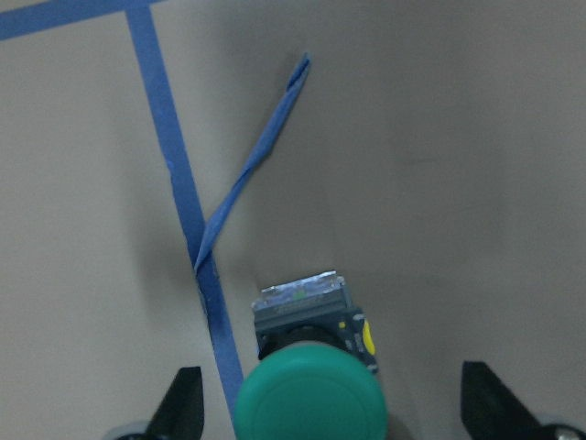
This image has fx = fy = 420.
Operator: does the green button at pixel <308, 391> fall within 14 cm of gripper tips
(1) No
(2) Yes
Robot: (2) Yes
